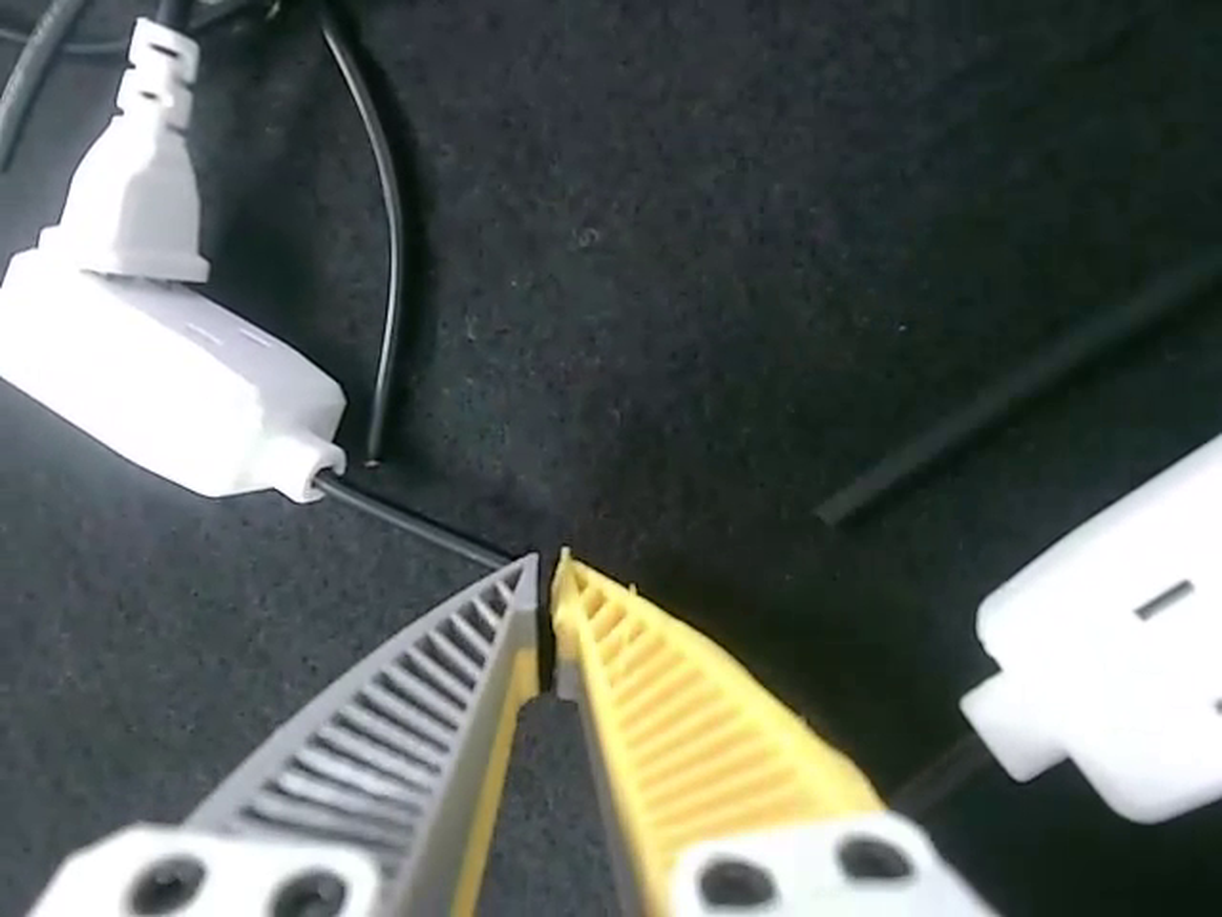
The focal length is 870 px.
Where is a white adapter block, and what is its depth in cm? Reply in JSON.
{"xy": [172, 381], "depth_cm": 12.9}
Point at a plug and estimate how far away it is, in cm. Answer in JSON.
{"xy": [128, 224], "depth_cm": 13.5}
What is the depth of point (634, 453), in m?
0.133
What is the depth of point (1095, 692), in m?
0.097
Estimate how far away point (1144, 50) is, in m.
0.112
